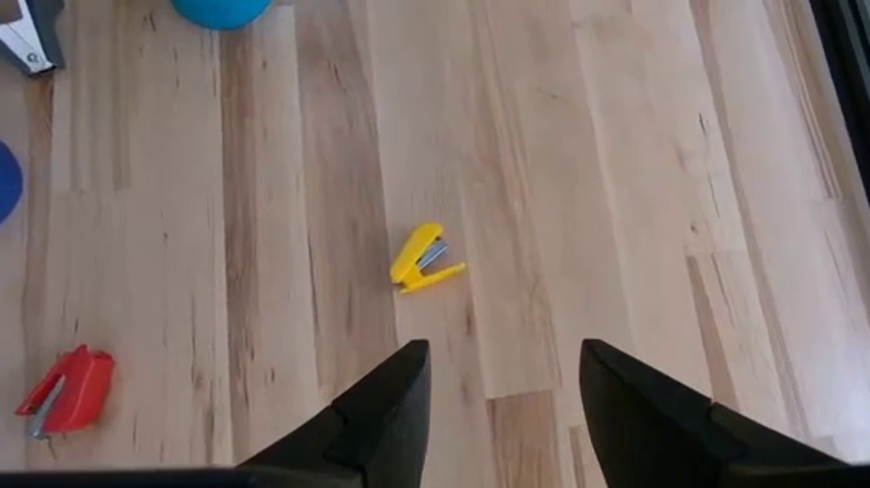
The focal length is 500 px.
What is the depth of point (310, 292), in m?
0.272
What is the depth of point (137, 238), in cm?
26.6
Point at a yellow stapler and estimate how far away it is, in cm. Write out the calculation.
Position in the image: (422, 249)
Edges: (390, 273), (446, 245)
Apparent size = √((446 − 390)² + (273 − 245)²) = 63 px
Actual size ≈ 3.6 cm
Depth = focal length × actual size ÷ apparent size = 500 × 3.6 ÷ 63 = 28.6 cm
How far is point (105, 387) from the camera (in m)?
0.246
